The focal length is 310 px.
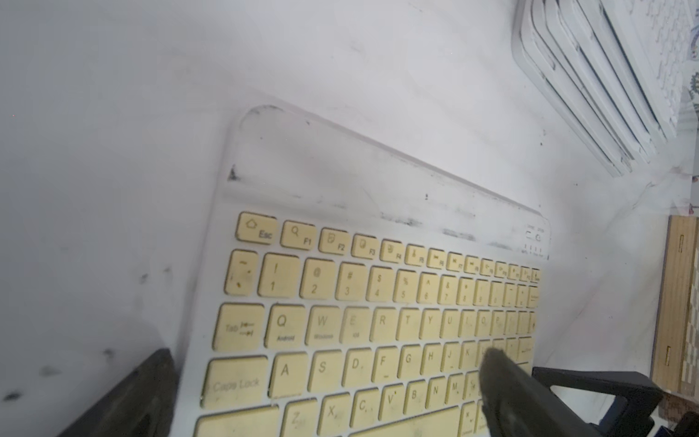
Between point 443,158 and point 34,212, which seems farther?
point 443,158

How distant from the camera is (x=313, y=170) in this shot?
118mm

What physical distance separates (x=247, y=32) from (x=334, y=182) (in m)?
0.059

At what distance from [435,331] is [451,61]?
135 millimetres

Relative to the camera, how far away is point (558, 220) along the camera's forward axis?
266mm

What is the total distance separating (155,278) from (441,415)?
0.163 meters

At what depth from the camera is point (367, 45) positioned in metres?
0.130

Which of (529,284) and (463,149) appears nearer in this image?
(463,149)

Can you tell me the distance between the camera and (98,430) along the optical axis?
0.066 meters

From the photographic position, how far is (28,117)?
2.77 inches

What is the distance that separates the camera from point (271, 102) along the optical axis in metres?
0.108

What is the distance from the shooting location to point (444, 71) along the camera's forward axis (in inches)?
6.43

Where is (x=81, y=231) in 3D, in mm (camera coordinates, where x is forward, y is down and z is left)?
(80, 3, 73)

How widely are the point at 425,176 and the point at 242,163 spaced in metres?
0.092

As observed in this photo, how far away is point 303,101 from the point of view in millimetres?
115

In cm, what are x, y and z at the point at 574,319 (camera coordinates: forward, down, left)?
(30.1, 8.3, -20.2)

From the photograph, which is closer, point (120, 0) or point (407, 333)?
point (120, 0)

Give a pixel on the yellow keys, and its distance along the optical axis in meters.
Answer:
(383,325), 0.148 meters
